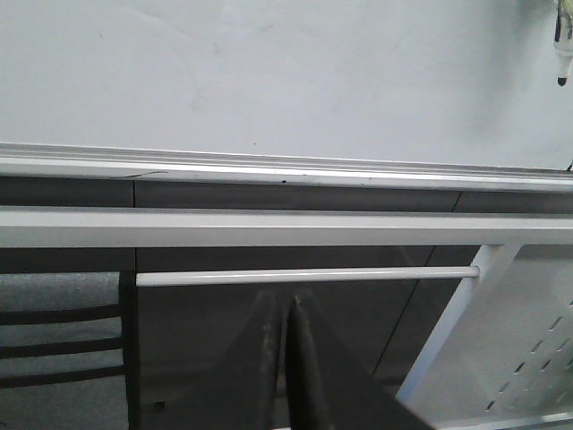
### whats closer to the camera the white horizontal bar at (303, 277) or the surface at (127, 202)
The surface at (127, 202)

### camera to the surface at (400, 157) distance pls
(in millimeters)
301 mm

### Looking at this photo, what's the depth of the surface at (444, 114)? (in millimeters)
285 mm

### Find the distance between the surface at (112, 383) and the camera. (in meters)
0.38 m

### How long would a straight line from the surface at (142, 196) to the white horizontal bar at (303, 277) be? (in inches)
6 in

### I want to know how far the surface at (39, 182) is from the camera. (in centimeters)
26 cm

